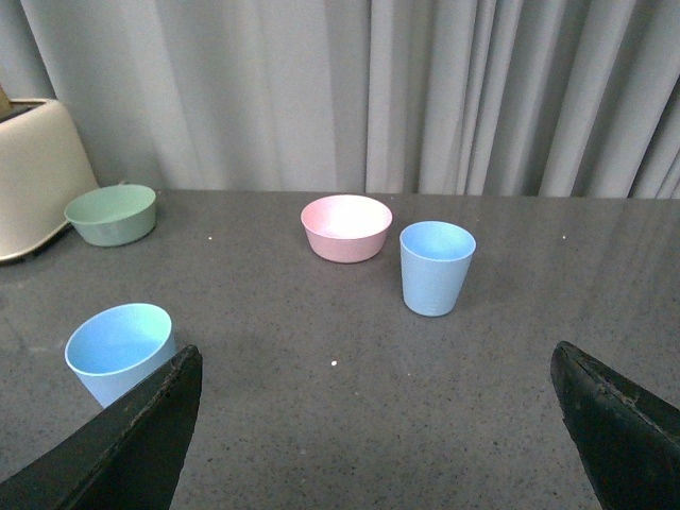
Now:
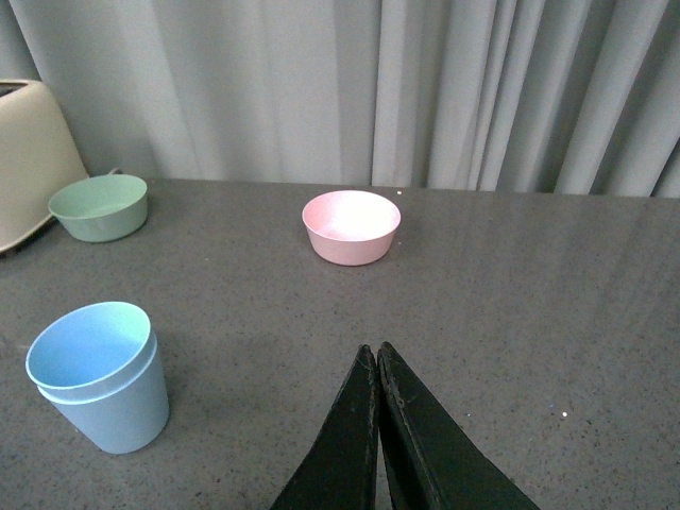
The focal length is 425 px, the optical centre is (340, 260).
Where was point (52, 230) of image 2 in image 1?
[67, 235]
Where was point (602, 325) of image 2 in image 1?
[580, 311]
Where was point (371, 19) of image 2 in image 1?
[361, 38]
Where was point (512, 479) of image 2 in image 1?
[495, 442]
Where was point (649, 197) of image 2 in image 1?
[626, 198]
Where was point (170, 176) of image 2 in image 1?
[176, 187]
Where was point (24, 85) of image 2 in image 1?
[43, 104]
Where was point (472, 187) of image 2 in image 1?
[460, 192]
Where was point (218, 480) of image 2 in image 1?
[227, 448]
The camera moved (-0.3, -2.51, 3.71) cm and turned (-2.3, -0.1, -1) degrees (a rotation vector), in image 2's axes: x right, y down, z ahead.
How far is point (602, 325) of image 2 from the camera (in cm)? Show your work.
Match in image 1: (580, 311)
Lens distortion: small
With the camera's turn undone = (580, 311) rotated by (2.3, 0.1, 1) degrees = (579, 298)
Parallax in y = 298 - 325 = -27 px
Pixels from centre = 298 - 260 = 38 px
Depth = (focal length * move down - pixels from centre * move ahead) / parallax = (425 * (-2.51) - 38 * 3.71) / (-27) = (-1066.75 - 140.98) / (-27) = -1207.73 / (-27) = 44.7 cm
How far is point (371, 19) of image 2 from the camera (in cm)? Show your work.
Match in image 1: (361, 38)
Lens distortion: small
With the camera's turn undone = (361, 38) rotated by (2.3, 0.1, 1) degrees = (366, 16)
Parallax in x = 366 - 371 = -5 px, too small to triangulate
Estimated depth: about 56.1 cm
